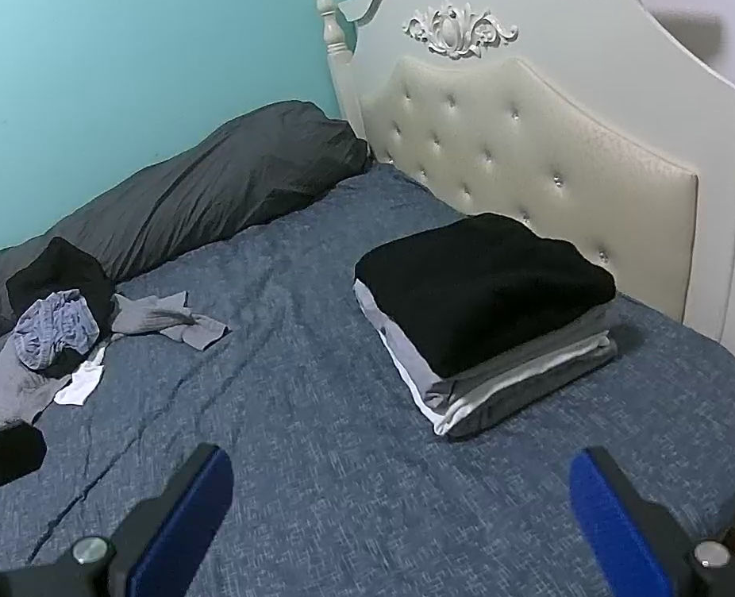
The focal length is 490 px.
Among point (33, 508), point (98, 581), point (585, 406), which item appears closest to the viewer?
point (98, 581)

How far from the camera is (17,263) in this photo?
45.99 inches

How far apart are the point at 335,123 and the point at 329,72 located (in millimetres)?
332

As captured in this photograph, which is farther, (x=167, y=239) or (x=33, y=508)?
(x=167, y=239)

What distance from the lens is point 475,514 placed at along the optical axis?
448 millimetres

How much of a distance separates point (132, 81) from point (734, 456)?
1643mm

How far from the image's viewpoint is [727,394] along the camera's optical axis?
441mm

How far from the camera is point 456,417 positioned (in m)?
0.518

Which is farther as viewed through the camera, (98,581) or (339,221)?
(339,221)

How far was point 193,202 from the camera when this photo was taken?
1.221m

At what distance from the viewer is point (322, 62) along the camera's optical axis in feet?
4.796

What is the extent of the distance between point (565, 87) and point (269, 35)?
1080 millimetres

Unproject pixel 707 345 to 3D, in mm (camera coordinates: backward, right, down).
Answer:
(-508, 429, 56)

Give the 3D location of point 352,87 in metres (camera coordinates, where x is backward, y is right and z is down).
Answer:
(-1.417, -0.053, -0.653)

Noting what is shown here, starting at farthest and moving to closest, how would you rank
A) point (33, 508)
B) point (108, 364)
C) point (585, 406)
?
point (108, 364) → point (33, 508) → point (585, 406)

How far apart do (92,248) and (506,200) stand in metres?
1.060

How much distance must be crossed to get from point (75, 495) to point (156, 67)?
1.223 m

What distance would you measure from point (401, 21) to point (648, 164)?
2.280 feet

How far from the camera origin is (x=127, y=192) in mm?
1276

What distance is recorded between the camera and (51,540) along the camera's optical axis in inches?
21.30

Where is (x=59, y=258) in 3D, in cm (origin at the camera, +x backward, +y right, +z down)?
(-112.0, -82.9, -11.5)

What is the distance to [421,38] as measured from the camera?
36.59 inches

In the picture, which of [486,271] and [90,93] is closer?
[486,271]
